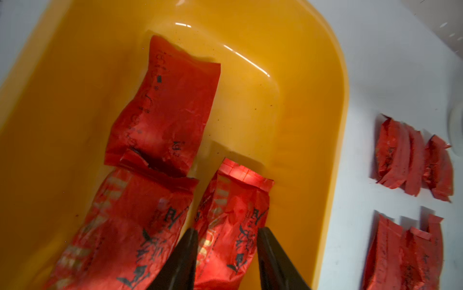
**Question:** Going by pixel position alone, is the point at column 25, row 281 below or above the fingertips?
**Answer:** below

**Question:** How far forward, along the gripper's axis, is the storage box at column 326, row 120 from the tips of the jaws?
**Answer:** around 58 mm

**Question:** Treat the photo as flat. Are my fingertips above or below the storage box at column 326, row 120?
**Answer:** below

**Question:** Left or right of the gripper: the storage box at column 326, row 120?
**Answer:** right

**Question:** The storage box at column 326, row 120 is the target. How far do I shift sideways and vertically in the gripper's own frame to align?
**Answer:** right: 76 mm, up: 45 mm

